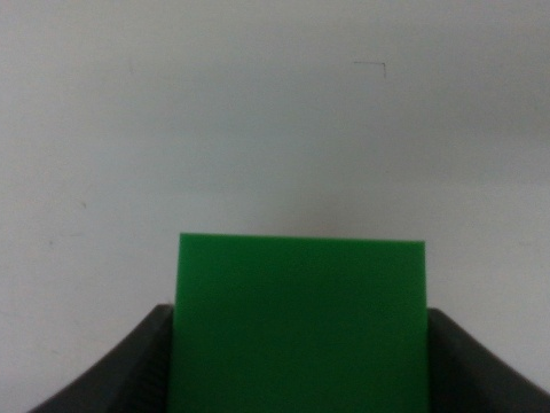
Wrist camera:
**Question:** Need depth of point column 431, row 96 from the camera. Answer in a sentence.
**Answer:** In camera coordinates, point column 431, row 96 has a depth of 9.5 inches.

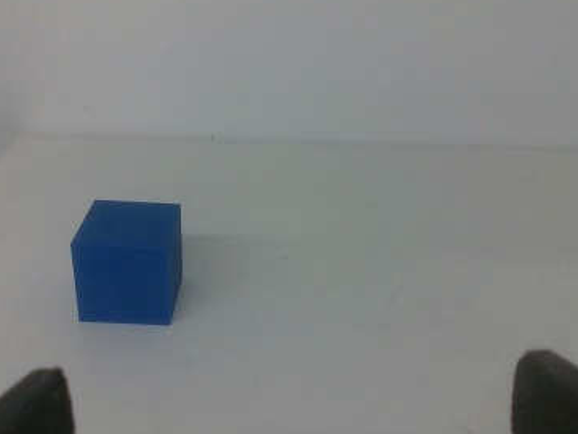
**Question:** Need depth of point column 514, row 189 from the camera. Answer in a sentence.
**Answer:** In camera coordinates, point column 514, row 189 has a depth of 22.8 inches.

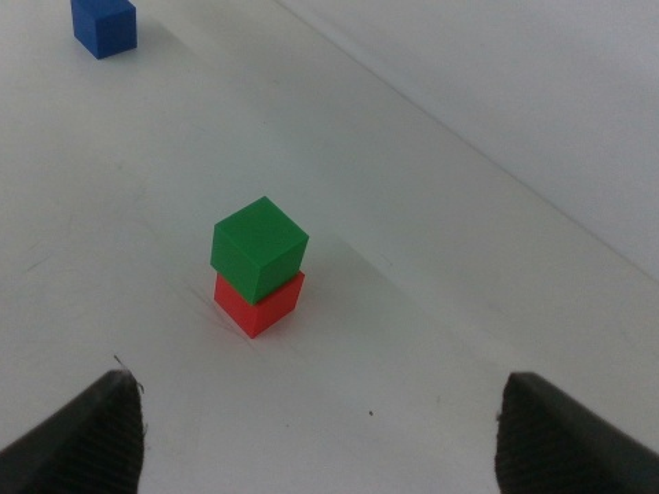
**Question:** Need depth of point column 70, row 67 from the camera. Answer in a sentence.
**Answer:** In camera coordinates, point column 70, row 67 has a depth of 25.9 inches.

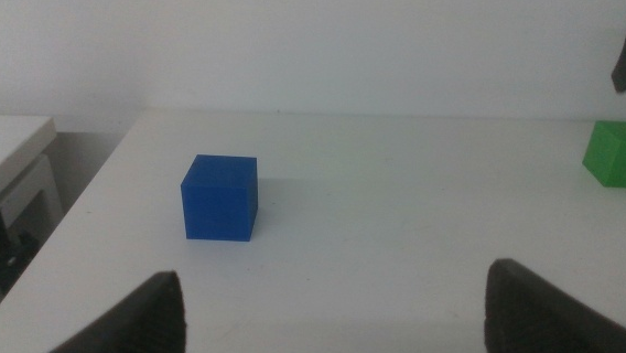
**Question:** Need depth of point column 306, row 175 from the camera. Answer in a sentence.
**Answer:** In camera coordinates, point column 306, row 175 has a depth of 20.2 inches.

